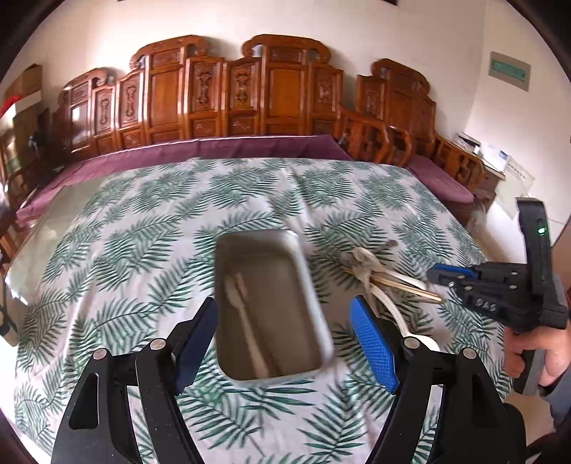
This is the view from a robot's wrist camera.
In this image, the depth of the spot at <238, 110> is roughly 105.7 cm.
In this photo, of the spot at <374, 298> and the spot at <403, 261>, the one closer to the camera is the spot at <374, 298>.
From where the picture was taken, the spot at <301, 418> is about 19.0 cm away.
